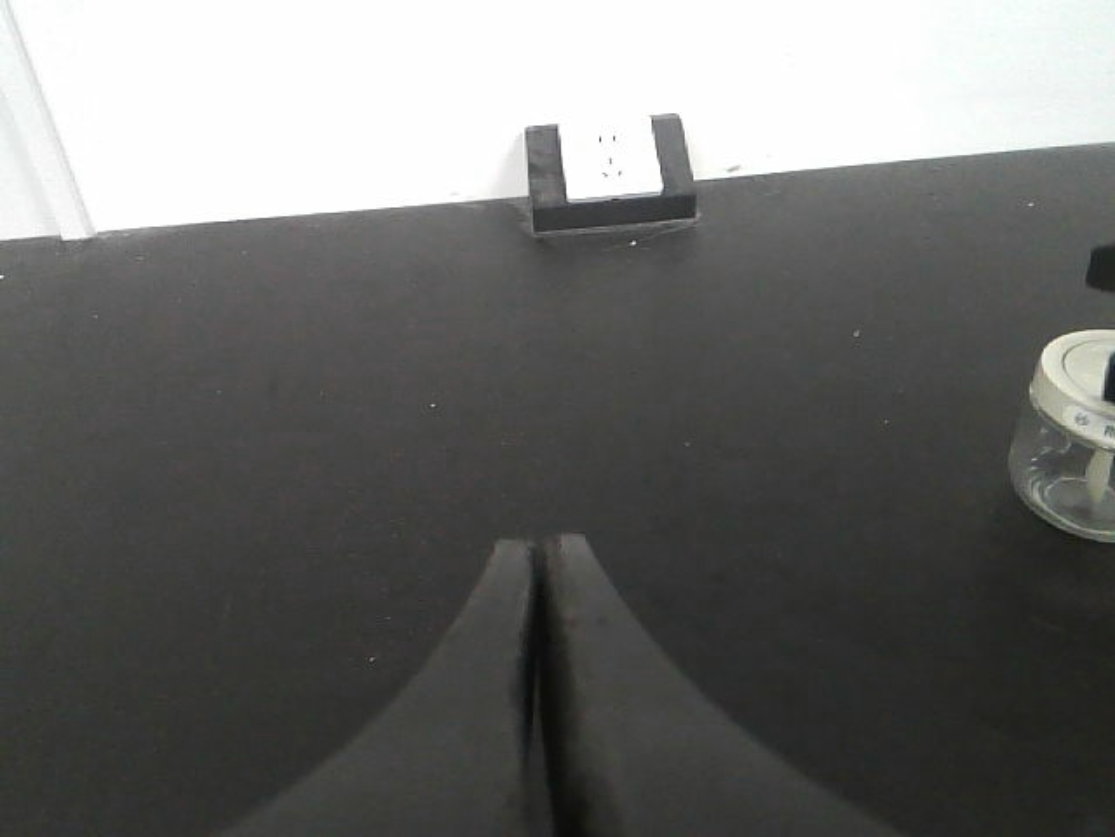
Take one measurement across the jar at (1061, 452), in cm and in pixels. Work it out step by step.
Real span ≈ 9.2 cm
Opposite edges: (1061, 337), (1061, 527)
Span in the image = 527 - 337 = 190 px
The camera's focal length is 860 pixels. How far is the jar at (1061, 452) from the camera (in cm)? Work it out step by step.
Distance = focal length * real span / span in the image = 860 * 9.2 / 190 = 41.6 cm
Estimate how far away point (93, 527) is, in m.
0.470
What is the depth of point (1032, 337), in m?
0.570
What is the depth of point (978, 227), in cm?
70.9
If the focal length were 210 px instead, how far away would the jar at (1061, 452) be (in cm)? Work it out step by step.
Distance = focal length * real span / span in the image = 210 * 9.2 / 190 = 10.2 cm
